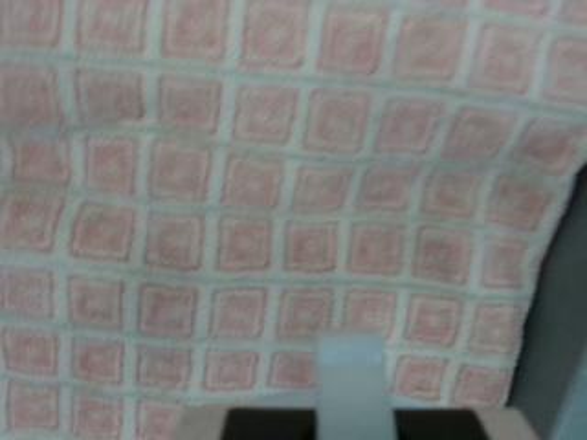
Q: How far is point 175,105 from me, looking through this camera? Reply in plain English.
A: Around 0.166 metres.
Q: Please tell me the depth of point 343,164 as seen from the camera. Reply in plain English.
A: 0.173 metres from the camera.
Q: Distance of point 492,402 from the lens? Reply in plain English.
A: Depth: 0.204 metres.
